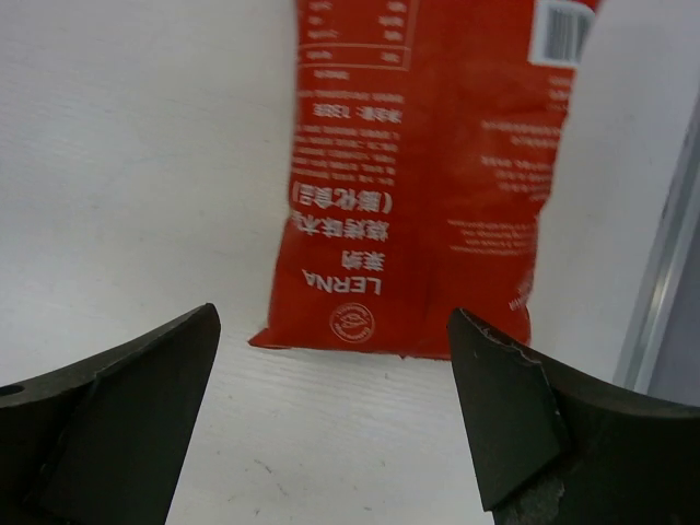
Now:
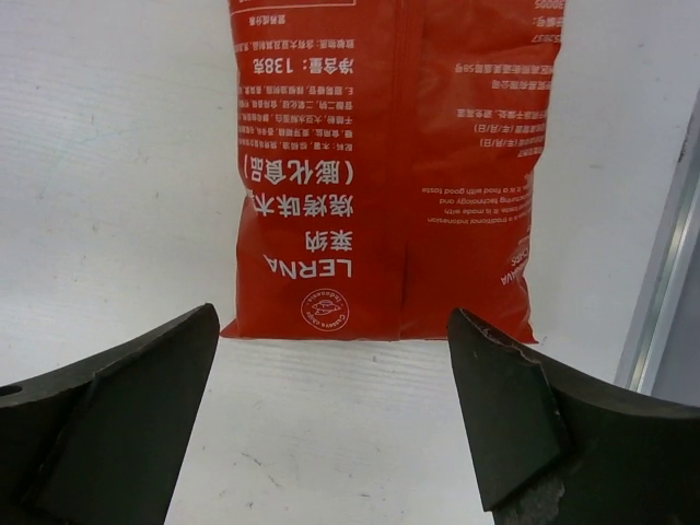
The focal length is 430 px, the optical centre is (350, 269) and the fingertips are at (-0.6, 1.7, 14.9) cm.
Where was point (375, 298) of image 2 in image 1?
[398, 314]
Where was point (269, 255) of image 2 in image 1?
[308, 270]
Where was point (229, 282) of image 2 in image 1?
[258, 296]
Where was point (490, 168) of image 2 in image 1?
[506, 208]
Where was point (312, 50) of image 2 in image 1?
[367, 101]
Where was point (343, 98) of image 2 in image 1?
[390, 141]
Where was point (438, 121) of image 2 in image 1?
[466, 166]
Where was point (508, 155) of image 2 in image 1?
[521, 198]
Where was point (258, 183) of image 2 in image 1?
[307, 206]
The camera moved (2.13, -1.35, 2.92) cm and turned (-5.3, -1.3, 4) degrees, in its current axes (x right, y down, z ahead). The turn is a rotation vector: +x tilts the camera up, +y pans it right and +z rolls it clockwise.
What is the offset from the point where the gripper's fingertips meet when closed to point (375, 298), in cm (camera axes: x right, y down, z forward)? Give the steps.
Same point in image 1: (398, 314)
Lens distortion: small
Without the rotation = (398, 314) rotated by (5.3, 1.3, -4) degrees = (409, 270)
Shift in x = 409 - 375 = 34 px
Pixels from centre = 409 - 350 = 59 px
Depth = (focal length * move right - pixels from centre * move ahead) / shift = (430 * 2.13 - 59 * 2.92) / 34 = (915.9 - 172.28) / 34 = 743.62 / 34 = 21.9 cm
Right of the camera = (x - centre x) * depth / focal length = (375 - 350) * 21.9 / 430 = 1.3 cm
Down from the camera = (y - centre y) * depth / focal length = (298 - 269) * 21.9 / 430 = 1.5 cm
Offset = (right, down, depth) - fingertips = (1.3, 1.5, 21.9) - (-0.6, 1.7, 14.9) = (1.9, -0.2, 7.0) cm
Would the fingertips close on that exact spot? no
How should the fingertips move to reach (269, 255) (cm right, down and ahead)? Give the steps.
Same point in image 1: (308, 270)
Lens distortion: small
Without the rotation = (308, 270) rotated by (5.3, 1.3, -4) degrees = (316, 233)
Shift in x = 316 - 269 = 47 px
Pixels from centre = 316 - 350 = -34 px
Depth = (focal length * move right - pixels from centre * move ahead) / shift = (430 * 2.13 - (-34) * 2.92) / 47 = (915.9 - (-99.28)) / 47 = 1015.18 / 47 = 21.6 cm
Right of the camera = (x - centre x) * depth / focal length = (269 - 350) * 21.6 / 430 = -4.1 cm
Down from the camera = (y - centre y) * depth / focal length = (255 - 269) * 21.6 / 430 = -0.7 cm
Offset = (right, down, depth) - fingertips = (-4.1, -0.7, 21.6) - (-0.6, 1.7, 14.9) = (-3.5, -2.4, 6.7) cm
Would the fingertips close on that exact spot? no
